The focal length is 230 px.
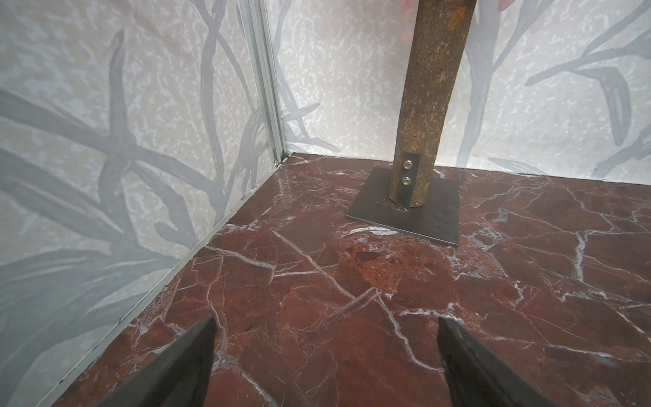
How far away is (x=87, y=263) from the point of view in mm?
242

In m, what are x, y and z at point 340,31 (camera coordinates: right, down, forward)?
(0.027, -0.274, 0.393)

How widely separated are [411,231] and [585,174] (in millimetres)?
359

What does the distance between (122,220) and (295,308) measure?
228mm

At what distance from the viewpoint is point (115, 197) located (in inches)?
10.19

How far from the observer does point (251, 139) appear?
1.530 ft

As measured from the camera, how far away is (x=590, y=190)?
0.34m

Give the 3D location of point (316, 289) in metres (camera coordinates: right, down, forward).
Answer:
(-0.008, 0.085, 0.238)

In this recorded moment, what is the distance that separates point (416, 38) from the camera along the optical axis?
22.7cm

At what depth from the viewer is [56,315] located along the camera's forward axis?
0.23 meters

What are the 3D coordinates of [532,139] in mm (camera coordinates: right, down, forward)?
(354, -100, 388)

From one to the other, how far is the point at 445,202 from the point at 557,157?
24.5cm

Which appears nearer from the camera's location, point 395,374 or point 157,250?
point 395,374

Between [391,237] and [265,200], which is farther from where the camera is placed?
[265,200]

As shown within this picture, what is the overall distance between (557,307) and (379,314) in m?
0.16

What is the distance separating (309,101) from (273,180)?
0.590 feet

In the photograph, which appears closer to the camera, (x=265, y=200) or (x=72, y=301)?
(x=72, y=301)

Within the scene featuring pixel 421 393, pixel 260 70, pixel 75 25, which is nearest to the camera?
pixel 421 393

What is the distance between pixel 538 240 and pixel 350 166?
0.29 meters

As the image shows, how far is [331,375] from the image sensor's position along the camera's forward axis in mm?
178

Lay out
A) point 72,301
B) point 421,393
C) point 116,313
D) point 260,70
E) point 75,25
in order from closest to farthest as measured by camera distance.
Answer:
point 421,393 < point 75,25 < point 72,301 < point 116,313 < point 260,70

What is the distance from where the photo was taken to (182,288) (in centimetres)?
24.8

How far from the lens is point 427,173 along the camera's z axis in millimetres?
295
